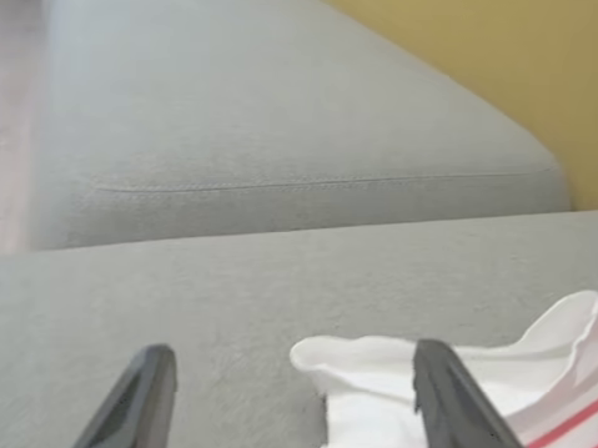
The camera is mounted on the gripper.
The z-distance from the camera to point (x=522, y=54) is 82.0 cm.
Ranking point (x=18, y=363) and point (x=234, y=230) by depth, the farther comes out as point (x=234, y=230).
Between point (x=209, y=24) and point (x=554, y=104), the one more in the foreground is point (x=554, y=104).
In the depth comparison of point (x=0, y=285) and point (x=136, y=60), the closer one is point (x=0, y=285).
